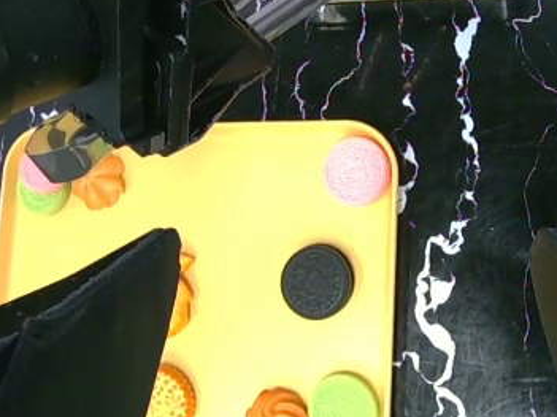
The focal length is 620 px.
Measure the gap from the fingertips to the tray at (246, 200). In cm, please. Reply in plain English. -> Measured at the fingertips, my distance to the tray at (246, 200) is 27.9cm.
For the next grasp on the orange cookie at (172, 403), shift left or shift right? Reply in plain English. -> Relative to the end effector, the orange cookie at (172, 403) falls on the left.
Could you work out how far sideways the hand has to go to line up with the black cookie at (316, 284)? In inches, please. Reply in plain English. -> For the fingers to line up with the black cookie at (316, 284), the hand should shift 1.0in to the left.
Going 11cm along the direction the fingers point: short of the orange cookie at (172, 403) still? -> No.
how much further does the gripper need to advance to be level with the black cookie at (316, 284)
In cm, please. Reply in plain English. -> Along the gripper's pointing direction, the black cookie at (316, 284) lies ahead of the fingertips by 10.9cm.
